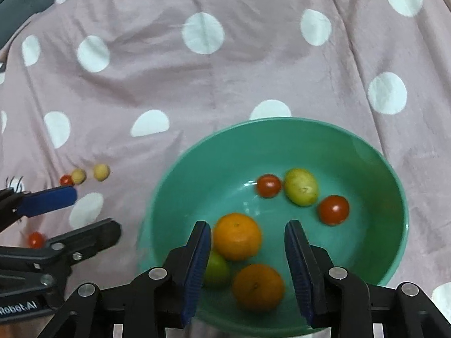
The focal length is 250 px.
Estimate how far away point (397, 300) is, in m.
0.063
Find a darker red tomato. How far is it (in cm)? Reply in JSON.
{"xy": [334, 207], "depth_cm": 23.2}
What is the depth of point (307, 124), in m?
0.248
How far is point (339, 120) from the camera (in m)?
0.370
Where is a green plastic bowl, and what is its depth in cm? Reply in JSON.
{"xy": [210, 182], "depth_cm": 26.6}
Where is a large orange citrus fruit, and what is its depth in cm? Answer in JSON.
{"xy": [236, 235], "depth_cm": 20.8}
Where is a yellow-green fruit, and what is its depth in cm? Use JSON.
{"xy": [301, 184], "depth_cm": 25.0}
